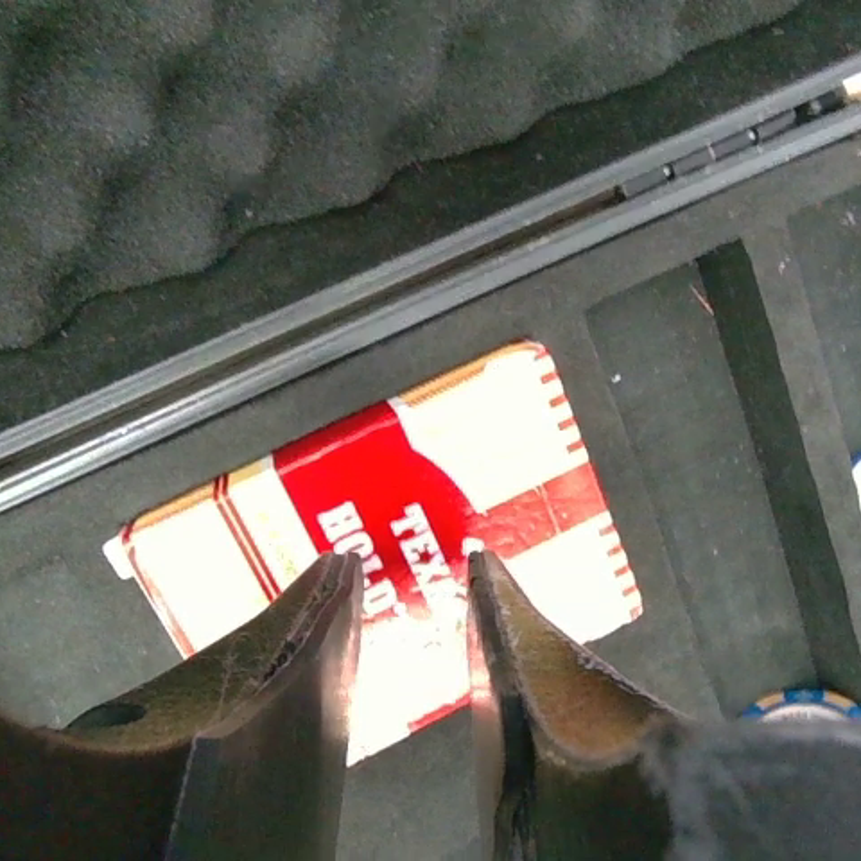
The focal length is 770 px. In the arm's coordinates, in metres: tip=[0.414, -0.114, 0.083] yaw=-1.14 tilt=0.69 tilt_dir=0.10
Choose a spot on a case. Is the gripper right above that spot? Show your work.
Case: pixel (723, 232)
Spot straight below the gripper: (406, 557)
Error right in the image ≈ 0.071 m
Error up in the image ≈ 0.065 m
Image right, in the arm's axes = (cos(yaw), sin(yaw)) = (cos(-1.14), sin(-1.14)) = (0.418, -0.909)
Image up, in the arm's axes = (-sin(yaw), cos(yaw)) = (0.909, 0.418)
Move = error right × image right + error up × image up = 0.071 × (0.418, -0.909) + 0.065 × (0.909, 0.418) = (0.089, -0.037) m
Target = tip + move = (0.414, -0.114) + (0.089, -0.037) = (0.503, -0.151) m
Length of the move = √(0.089² + (-0.037)²) = 0.096 m
Lined up (within 0.02 m)? 0.096 ≥ 0.02, so no
